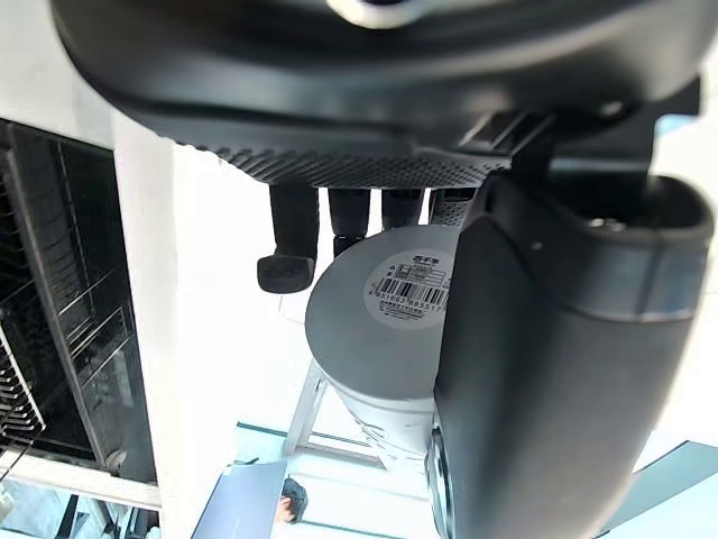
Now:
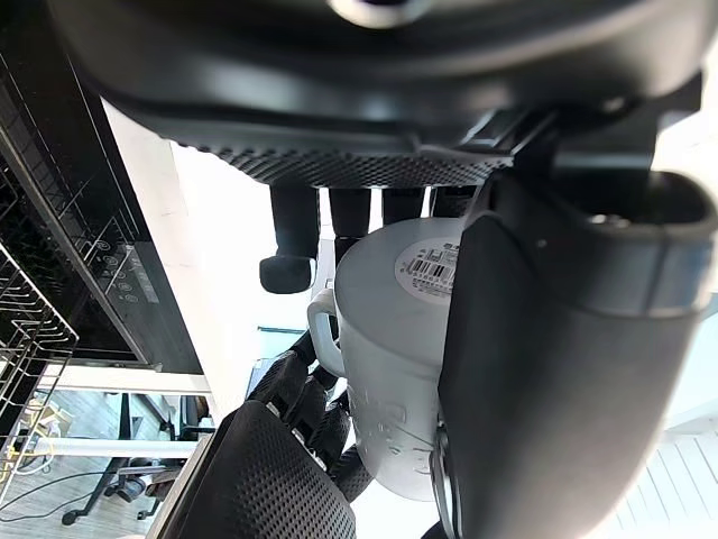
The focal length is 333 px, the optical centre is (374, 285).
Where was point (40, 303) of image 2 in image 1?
[18, 389]
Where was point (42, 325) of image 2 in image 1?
[13, 410]
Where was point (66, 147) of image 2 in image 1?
[85, 264]
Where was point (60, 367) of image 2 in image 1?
[16, 456]
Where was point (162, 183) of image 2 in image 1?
[160, 307]
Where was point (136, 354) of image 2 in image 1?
[95, 453]
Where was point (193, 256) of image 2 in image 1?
[174, 371]
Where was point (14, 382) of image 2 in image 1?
out of view
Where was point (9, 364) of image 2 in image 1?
out of view
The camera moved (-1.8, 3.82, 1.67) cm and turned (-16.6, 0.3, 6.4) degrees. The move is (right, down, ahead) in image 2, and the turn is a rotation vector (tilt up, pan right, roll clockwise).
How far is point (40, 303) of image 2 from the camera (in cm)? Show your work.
Same point in image 1: (18, 389)
Lens distortion: too large to triangulate
Depth ≈ 47.1 cm
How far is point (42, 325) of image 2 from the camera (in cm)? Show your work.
Same point in image 1: (13, 410)
Lens distortion: too large to triangulate
Depth ≈ 50.5 cm
